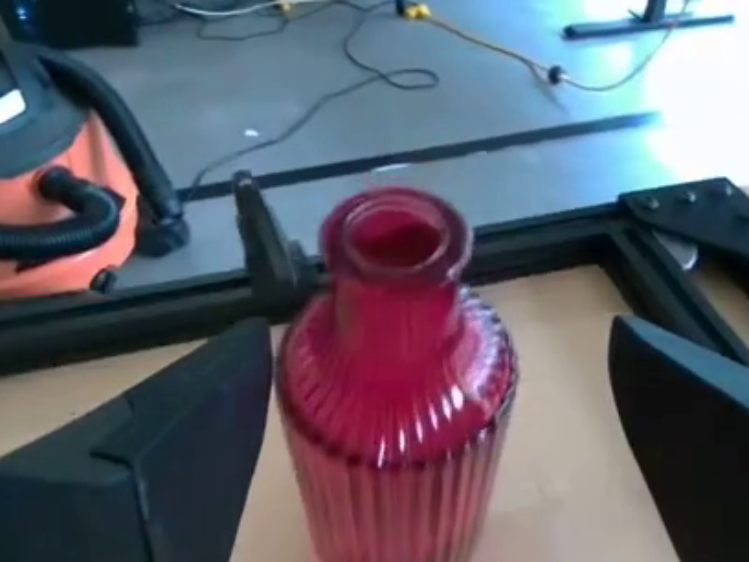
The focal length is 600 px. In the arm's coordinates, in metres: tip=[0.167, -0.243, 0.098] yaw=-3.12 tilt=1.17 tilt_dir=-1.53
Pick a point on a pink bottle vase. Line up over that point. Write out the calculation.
Pink bottle vase: pixel (395, 373)
Going straight down, the gripper lands at: (453, 419)
Error right in the image ≈ -0.011 m
Error up in the image ≈ 0.004 m
Image right, in the arm's axes = (cos(yaw), sin(yaw)) = (cos(-3.12), sin(-3.12)) = (-1.000, -0.022)
Image up, in the arm's axes = (-sin(yaw), cos(yaw)) = (0.022, -1.000)
Move = error right * image right + error up * image up = -0.011 * (-1.000, -0.022) + 0.004 * (0.022, -1.000) = (0.011, -0.004) m
New position = tip + move = (0.167, -0.243) + (0.011, -0.004) = (0.178, -0.247) m
Distance to move = sqrt(0.011^2 + (-0.004)^2) = 0.012 m
Lined up before the move (within 0.02 m)? 0.012 < 0.02, so yes
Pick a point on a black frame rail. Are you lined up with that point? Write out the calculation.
Black frame rail: pixel (21, 337)
Going straight down, the gripper lands at: (453, 419)
Error right in the image ≈ -0.170 m
Error up in the image ≈ 0.084 m
Image right, in the arm's axes = (cos(yaw), sin(yaw)) = (cos(-3.12), sin(-3.12)) = (-1.000, -0.022)
Image up, in the arm's axes = (-sin(yaw), cos(yaw)) = (0.022, -1.000)
Move = error right * image right + error up * image up = -0.170 * (-1.000, -0.022) + 0.084 * (0.022, -1.000) = (0.172, -0.080) m
New position = tip + move = (0.167, -0.243) + (0.172, -0.080) = (0.339, -0.323) m
Distance to move = sqrt(0.172^2 + (-0.080)^2) = 0.190 m
Lined up (within 0.02 m)? 0.190 >= 0.02, so no
